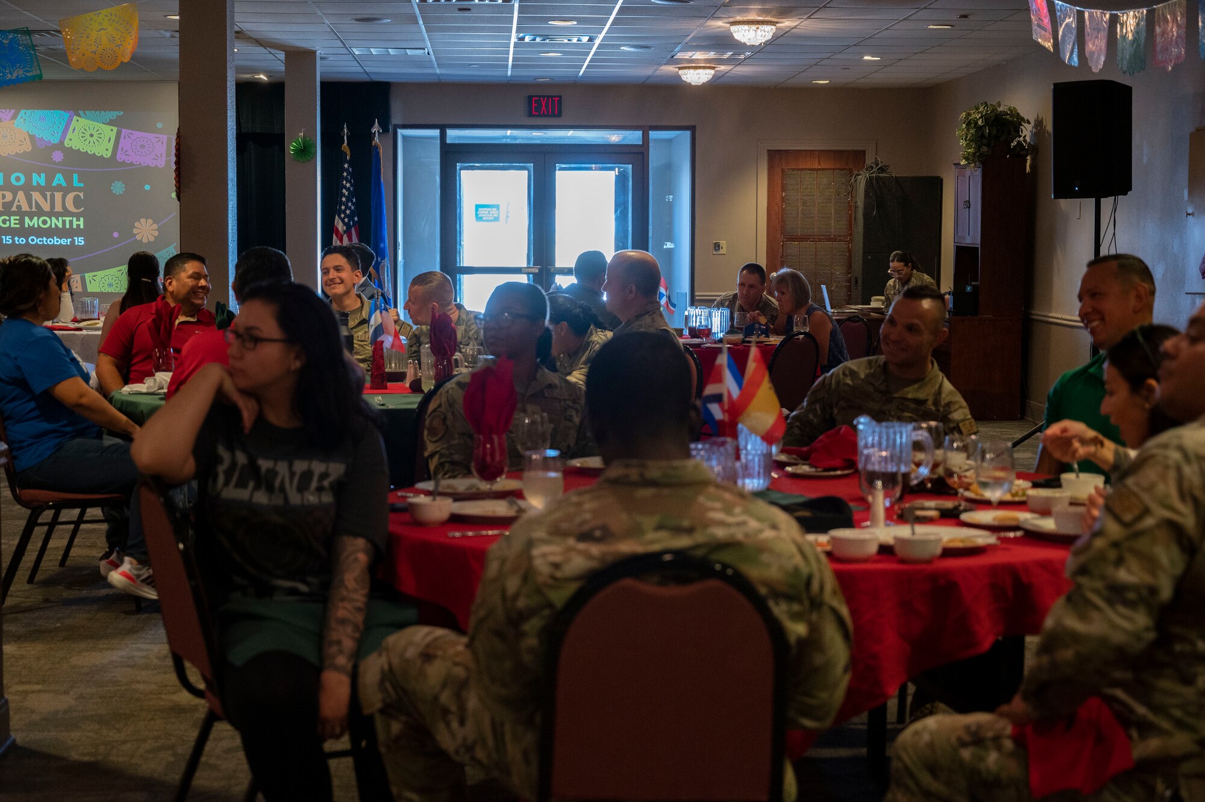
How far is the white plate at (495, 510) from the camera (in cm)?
249.8
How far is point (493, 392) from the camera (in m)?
2.84
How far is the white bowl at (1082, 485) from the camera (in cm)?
261.5
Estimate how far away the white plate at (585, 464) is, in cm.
300.0
